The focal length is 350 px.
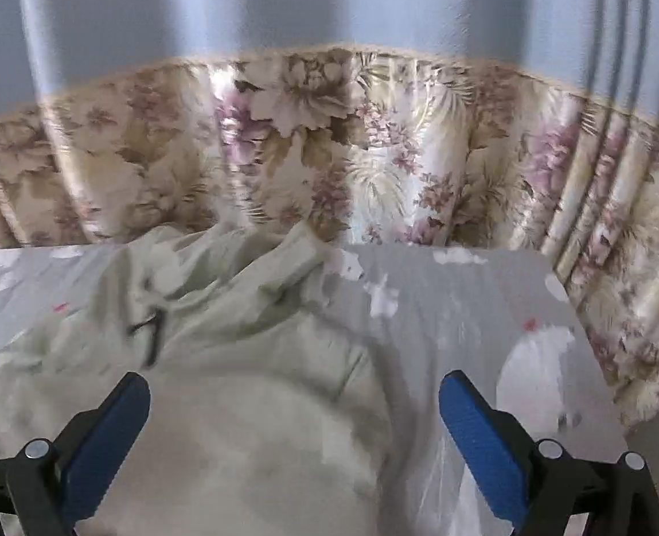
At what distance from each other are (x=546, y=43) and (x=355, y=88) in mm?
286

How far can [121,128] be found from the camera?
41.3 cm

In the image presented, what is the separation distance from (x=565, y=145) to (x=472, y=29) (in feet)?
0.64

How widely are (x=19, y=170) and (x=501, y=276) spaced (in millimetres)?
777

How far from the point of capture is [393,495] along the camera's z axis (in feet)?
0.76

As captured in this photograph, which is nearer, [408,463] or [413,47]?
[408,463]

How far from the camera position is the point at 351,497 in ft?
0.66

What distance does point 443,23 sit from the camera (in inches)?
12.53

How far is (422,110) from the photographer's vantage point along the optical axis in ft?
1.33

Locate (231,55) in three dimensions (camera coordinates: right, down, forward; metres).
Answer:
(-0.110, -0.256, 0.359)

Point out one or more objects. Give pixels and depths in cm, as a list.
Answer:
- cover [441,299]: 39.3 cm
- garment [257,426]: 23.1 cm

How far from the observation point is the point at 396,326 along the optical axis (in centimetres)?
36.3

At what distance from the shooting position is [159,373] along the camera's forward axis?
268 mm

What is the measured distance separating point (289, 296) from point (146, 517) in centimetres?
26.0

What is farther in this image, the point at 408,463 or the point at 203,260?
the point at 203,260

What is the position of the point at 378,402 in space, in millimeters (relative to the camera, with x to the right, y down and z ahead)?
(43, 112, 281)

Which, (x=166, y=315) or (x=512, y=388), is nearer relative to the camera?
(x=512, y=388)

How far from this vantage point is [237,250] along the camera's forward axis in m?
0.39
